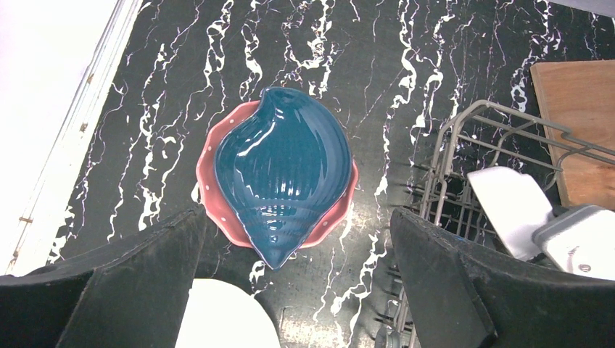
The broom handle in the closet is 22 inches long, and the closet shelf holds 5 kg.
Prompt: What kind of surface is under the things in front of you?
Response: Black marble-patterned surface with white veins

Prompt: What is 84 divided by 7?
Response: 12

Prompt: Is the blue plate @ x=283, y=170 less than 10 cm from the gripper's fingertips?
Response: No

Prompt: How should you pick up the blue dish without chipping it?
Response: Grip it gently by its rim and lift it slowly straight up.

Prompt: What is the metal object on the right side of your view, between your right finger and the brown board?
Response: A wire rack

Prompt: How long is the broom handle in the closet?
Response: 22 inches

